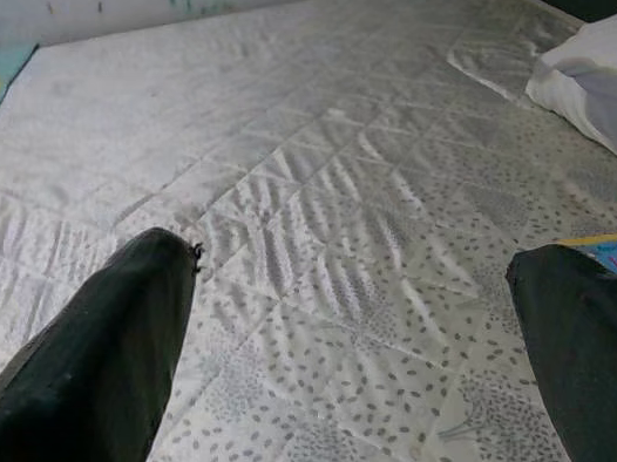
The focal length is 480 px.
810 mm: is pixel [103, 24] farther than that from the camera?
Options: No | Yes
Yes
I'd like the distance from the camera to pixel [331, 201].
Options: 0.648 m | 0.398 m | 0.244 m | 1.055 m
0.648 m
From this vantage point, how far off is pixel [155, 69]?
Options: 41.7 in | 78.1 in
41.7 in
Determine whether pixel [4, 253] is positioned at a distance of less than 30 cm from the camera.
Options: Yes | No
No
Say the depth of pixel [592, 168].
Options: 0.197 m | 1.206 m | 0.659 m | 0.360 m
0.659 m
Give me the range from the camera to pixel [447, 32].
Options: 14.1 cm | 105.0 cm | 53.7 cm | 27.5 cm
105.0 cm
